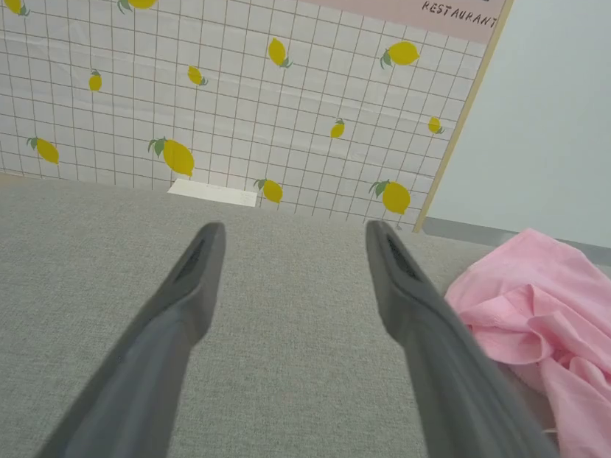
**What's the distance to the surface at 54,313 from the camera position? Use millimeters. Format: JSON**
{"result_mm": 252}

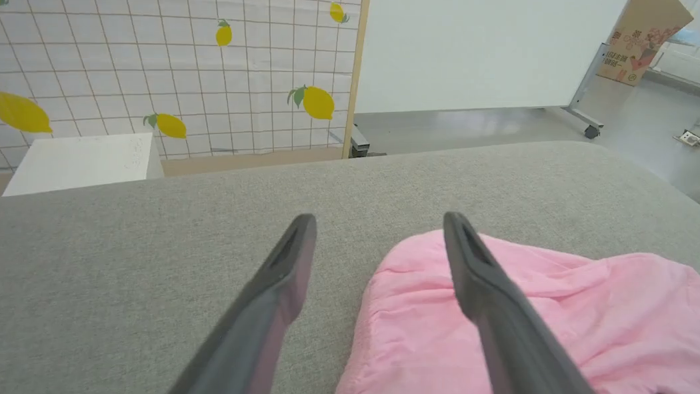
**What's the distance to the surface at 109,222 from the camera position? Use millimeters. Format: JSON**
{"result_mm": 257}

